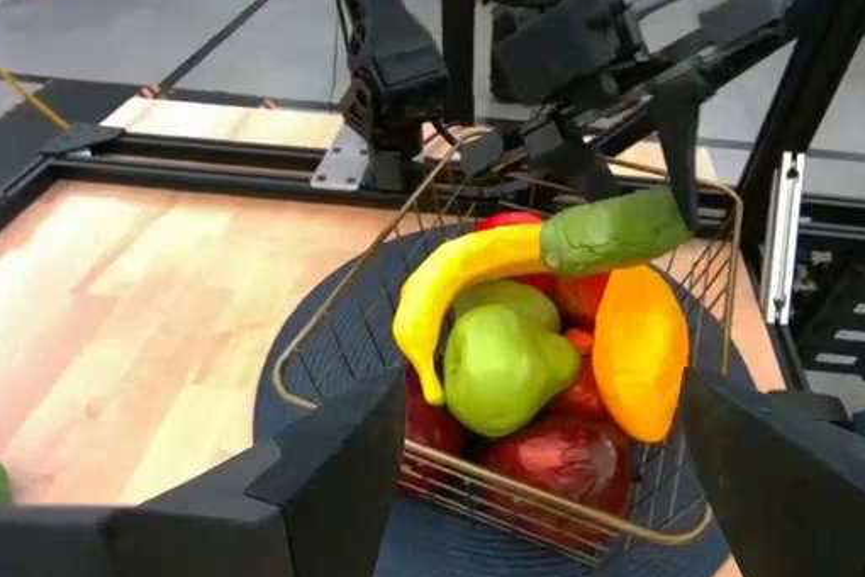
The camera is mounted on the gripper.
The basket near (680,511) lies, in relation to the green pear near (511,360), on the right side of it in the image.
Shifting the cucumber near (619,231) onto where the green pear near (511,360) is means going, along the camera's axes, 58 mm to the left, 70 mm down and 8 mm forward.
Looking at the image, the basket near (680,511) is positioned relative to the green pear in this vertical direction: down.
